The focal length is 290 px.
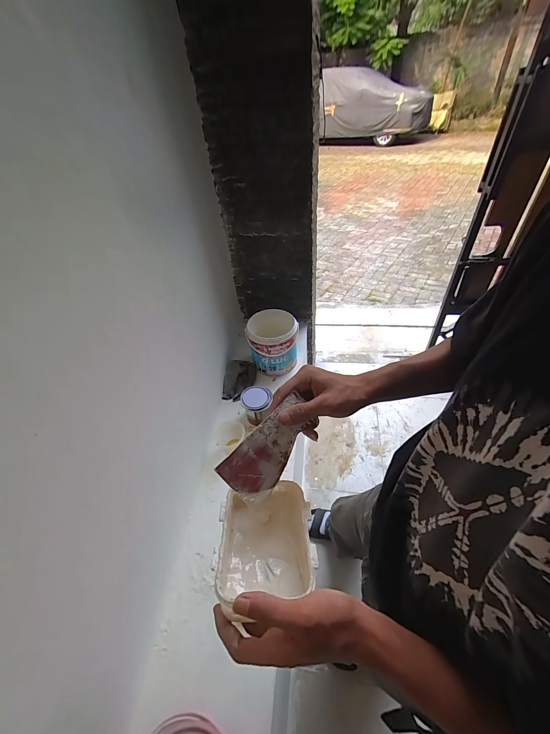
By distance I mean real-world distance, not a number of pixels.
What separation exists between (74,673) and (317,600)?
2.289 ft

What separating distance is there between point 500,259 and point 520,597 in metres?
1.788

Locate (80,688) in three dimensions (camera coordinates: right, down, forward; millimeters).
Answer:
(-387, 639, 580)

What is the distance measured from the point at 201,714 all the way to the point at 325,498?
892mm

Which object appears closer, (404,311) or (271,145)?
(271,145)

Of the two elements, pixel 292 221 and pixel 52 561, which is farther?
pixel 292 221

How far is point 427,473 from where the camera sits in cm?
29.7

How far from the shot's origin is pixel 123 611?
0.657 meters

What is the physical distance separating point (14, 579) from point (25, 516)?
0.419 feet

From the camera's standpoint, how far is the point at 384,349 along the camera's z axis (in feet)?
6.715

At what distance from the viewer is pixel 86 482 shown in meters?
0.780

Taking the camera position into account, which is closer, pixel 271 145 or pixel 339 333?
pixel 271 145

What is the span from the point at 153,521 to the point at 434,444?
0.763m

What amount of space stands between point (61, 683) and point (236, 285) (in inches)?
46.56

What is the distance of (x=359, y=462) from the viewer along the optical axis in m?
1.447

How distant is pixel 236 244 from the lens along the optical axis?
108.3cm

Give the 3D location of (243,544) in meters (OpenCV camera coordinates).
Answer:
(-0.039, 0.215, 0.354)

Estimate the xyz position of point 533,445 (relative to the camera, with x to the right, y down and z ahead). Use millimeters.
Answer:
(168, 51, 189)

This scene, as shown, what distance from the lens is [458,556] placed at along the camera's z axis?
0.779 ft

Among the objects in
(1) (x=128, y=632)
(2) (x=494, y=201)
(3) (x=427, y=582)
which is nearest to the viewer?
(3) (x=427, y=582)

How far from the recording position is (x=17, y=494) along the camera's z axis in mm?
725

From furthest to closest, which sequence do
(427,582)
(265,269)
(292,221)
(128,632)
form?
(265,269) → (292,221) → (128,632) → (427,582)

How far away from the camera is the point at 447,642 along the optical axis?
241 mm
